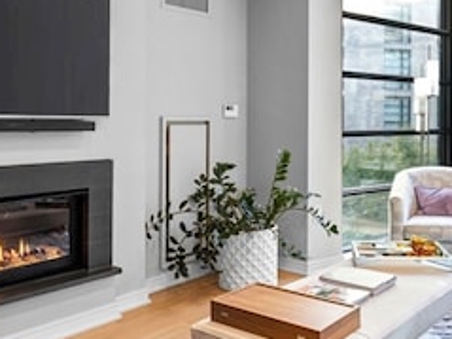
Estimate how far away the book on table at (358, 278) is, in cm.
253.2
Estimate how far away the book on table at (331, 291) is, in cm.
235.4
